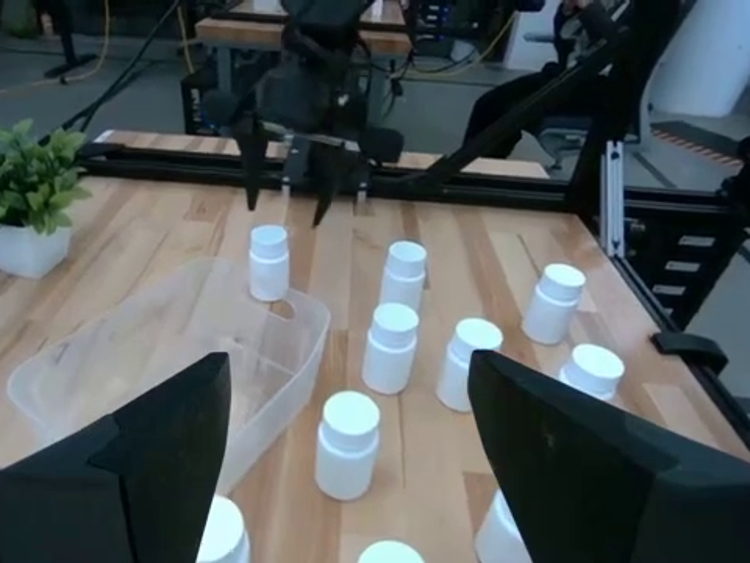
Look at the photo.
Suppose I rotate this shot 90° clockwise to make it portrait. Will the bottle at pixel (349,423) sit higher or lower in the frame than the cap at pixel (592,369)? Answer in JSON.
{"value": "higher"}

If a detector's box for the cap at pixel (592,369) landed squarely on the bottle at pixel (349,423), is the box displaced to the right or left of where it belongs? Answer in JSON.
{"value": "left"}

